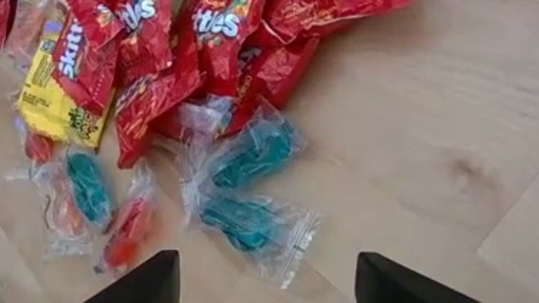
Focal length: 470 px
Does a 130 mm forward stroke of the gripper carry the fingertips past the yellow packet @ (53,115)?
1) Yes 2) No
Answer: 2) No
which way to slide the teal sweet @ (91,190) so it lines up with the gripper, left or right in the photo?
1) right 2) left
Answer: 1) right
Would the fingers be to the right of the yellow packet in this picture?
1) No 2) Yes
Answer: 2) Yes
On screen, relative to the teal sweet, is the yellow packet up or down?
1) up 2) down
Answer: 1) up
